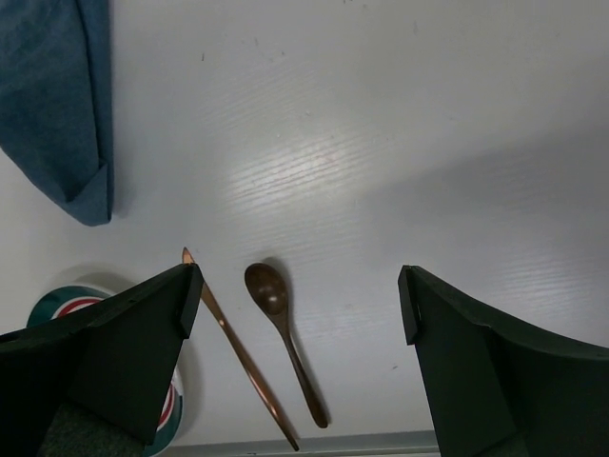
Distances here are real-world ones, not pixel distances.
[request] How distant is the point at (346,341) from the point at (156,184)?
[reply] 212 mm.
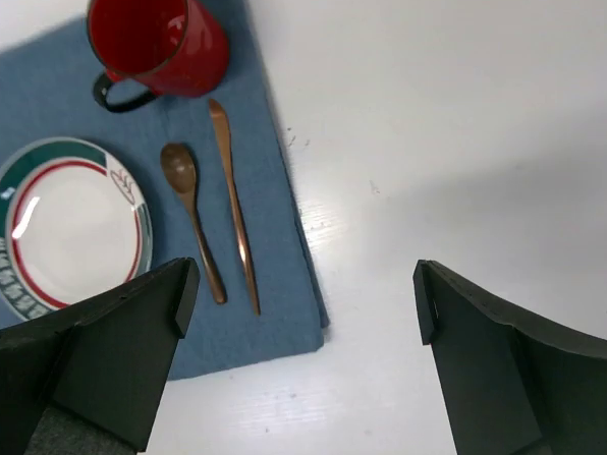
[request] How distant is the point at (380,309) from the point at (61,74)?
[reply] 401 mm.
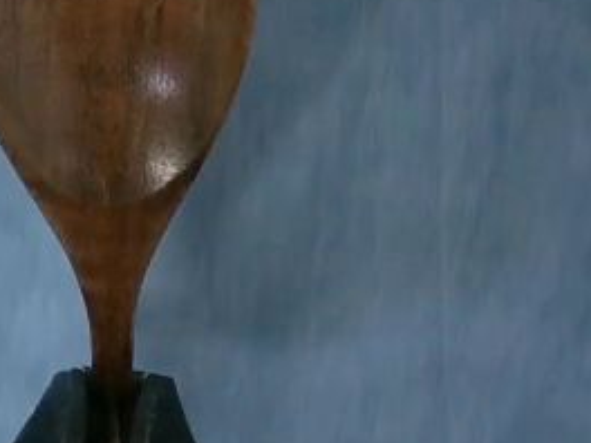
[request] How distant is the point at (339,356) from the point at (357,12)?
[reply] 63 mm.
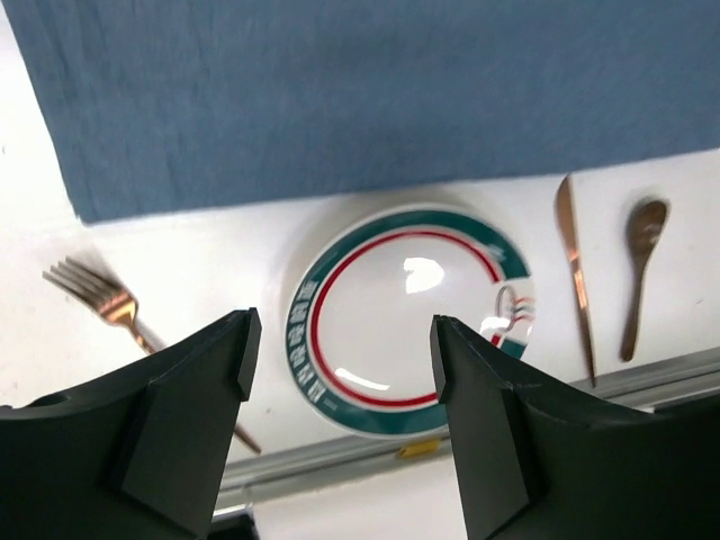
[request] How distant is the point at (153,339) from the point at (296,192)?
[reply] 150 mm.
